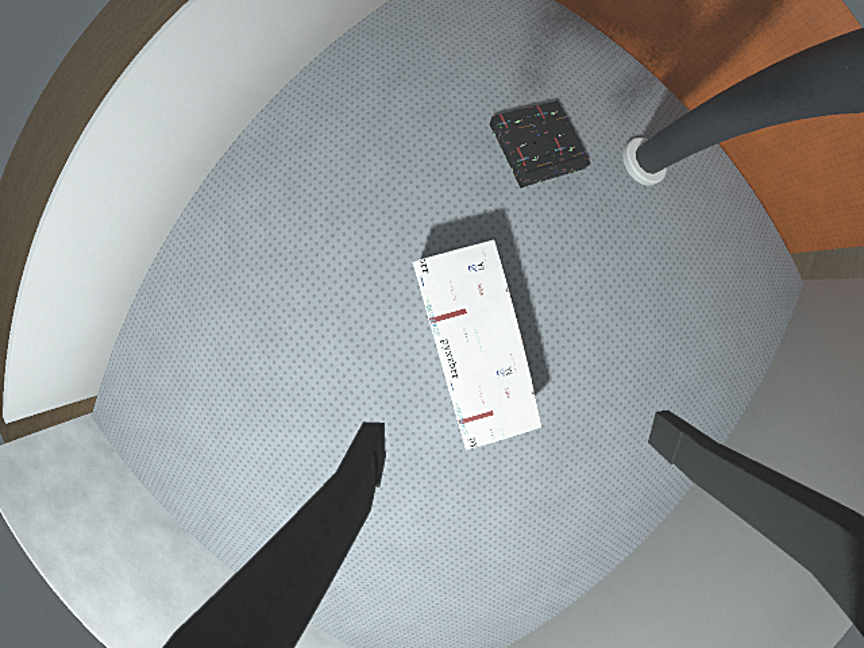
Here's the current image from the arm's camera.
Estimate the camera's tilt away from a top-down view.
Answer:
4 deg
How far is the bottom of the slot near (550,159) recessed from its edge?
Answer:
0.5 centimetres
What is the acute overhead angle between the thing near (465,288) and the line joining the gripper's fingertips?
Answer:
73 deg
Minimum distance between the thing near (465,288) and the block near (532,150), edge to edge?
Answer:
12.1 centimetres
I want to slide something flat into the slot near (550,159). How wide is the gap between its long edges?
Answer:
2.0 centimetres
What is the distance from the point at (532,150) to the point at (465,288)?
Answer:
25.9 centimetres
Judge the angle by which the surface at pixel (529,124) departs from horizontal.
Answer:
0 deg
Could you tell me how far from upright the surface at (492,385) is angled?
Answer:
90 deg
